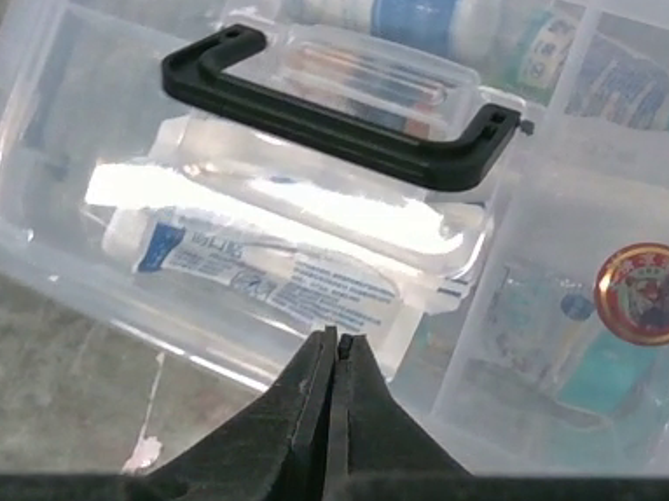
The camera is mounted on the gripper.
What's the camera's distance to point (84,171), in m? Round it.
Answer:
The camera is 0.22 m from point (84,171).
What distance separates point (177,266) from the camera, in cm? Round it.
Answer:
Approximately 21 cm.
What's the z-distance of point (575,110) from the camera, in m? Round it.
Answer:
Its depth is about 0.18 m.
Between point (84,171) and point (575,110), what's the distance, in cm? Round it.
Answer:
Estimated: 14 cm.
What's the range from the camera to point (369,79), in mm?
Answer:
Its depth is about 189 mm.
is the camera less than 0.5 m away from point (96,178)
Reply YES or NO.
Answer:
YES
